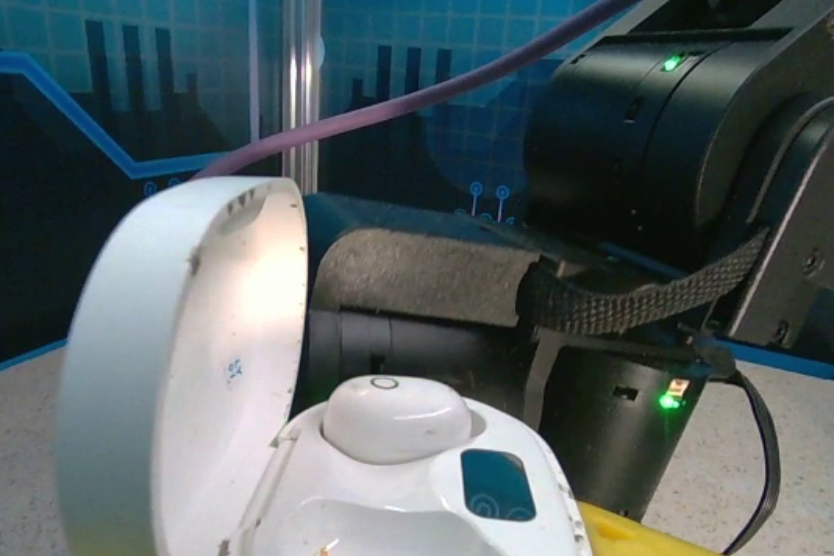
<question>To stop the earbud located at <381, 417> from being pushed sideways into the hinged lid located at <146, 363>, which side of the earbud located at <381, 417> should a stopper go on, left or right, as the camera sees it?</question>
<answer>left</answer>
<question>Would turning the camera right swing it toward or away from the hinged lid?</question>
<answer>away from</answer>
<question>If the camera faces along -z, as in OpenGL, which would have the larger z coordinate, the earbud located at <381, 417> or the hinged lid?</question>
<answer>the hinged lid</answer>
